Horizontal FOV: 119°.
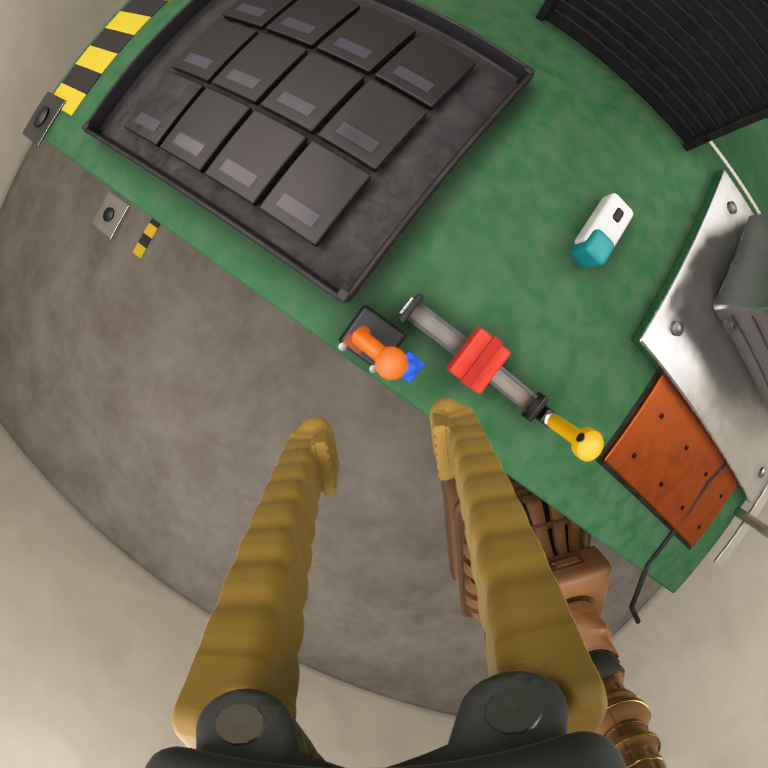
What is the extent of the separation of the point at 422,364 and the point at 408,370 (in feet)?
0.079

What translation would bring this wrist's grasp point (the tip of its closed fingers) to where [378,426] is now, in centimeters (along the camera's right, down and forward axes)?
(-2.1, 13.1, 121.6)

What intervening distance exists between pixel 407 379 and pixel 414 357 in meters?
0.032

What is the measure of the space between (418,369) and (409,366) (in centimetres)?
1.8

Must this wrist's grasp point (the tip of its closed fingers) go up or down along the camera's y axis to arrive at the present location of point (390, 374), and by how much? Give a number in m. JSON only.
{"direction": "up", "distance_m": 0.046}

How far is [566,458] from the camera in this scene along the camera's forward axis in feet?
2.068

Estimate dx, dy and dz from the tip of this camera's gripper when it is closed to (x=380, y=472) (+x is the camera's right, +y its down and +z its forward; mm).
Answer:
(-14, 326, 1254)

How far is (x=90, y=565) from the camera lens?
1349 millimetres

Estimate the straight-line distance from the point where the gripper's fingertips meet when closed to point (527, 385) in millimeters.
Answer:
447

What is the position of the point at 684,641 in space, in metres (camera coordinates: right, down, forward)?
(1.751, 1.500, 1.270)

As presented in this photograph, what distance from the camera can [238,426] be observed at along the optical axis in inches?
56.88

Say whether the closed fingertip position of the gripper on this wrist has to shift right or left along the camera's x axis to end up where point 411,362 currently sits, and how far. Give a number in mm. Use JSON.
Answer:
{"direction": "right", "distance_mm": 38}

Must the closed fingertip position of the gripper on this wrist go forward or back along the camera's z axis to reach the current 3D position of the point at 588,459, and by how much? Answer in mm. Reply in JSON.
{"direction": "forward", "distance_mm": 202}

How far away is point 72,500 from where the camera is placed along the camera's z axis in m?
1.532

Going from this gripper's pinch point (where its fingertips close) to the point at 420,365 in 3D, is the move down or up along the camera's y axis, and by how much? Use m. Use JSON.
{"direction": "up", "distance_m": 0.062}

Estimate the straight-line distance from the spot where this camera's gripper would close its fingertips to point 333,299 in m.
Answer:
0.391

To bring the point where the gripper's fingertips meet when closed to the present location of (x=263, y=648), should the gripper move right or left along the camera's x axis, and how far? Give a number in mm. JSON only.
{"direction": "left", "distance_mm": 27}

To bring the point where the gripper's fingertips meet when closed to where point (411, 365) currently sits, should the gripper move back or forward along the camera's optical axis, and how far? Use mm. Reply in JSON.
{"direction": "forward", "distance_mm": 273}

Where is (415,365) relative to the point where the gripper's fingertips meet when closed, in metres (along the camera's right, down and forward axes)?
(0.043, -0.061, 0.275)

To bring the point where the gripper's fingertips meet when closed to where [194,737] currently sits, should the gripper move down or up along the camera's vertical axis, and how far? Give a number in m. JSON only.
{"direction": "down", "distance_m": 0.033}
